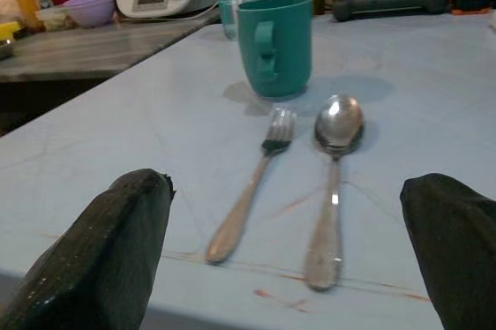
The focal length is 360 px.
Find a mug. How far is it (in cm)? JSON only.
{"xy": [274, 26], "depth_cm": 32.5}
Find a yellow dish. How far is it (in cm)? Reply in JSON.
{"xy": [0, 31], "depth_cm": 89.8}
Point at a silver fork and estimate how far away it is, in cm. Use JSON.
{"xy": [279, 138], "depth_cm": 30.0}
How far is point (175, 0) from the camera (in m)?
0.907
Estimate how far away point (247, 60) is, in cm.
35.9
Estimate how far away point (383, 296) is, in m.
0.165
